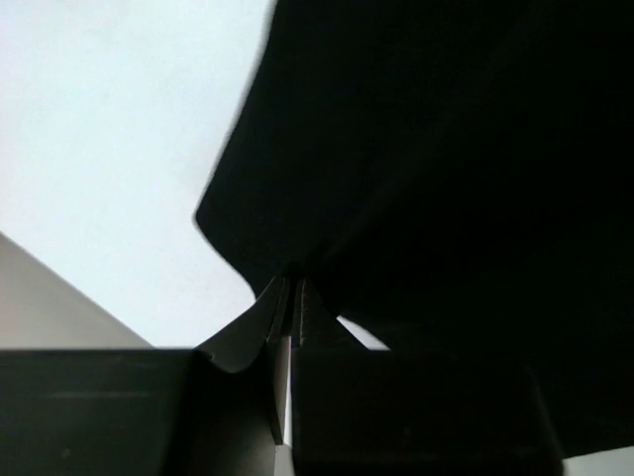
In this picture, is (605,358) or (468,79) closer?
(468,79)

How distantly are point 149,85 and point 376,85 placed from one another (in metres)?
0.106

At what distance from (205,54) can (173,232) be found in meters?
0.111

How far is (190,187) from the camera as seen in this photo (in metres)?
0.204

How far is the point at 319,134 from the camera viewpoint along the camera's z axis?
154 mm

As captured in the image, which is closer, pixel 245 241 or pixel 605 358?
pixel 605 358

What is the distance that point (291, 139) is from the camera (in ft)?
0.527

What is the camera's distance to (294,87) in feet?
0.481

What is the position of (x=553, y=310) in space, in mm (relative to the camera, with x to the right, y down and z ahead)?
(101, 29, 159)

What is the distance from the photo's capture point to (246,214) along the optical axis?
19.7cm

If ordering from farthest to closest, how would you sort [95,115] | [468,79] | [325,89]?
1. [95,115]
2. [325,89]
3. [468,79]

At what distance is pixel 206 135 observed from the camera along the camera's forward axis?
0.179m

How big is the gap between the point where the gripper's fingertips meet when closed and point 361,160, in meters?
0.055

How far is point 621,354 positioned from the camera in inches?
6.17

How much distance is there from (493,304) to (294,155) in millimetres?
108

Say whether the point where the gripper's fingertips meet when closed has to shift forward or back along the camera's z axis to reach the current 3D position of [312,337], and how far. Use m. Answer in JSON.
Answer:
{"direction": "back", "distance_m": 0.063}

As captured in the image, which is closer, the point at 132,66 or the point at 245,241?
the point at 132,66

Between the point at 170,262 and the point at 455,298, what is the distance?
0.570 feet

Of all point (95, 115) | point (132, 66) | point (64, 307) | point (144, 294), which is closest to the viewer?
point (132, 66)

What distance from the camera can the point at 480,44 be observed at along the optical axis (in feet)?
0.373

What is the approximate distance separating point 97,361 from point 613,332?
0.186m

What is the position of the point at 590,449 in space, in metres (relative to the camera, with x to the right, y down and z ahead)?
(0.138, 0.102, 0.189)

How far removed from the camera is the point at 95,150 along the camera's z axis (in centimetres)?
21.7

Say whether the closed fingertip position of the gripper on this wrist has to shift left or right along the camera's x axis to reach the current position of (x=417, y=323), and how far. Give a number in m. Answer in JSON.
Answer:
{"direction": "right", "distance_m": 0.059}

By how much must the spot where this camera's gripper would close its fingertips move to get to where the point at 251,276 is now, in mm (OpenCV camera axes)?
(-28, 3, 74)

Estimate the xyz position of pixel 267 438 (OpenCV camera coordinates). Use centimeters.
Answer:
(-0.9, 4.2, 8.2)

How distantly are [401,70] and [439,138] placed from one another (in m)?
0.026
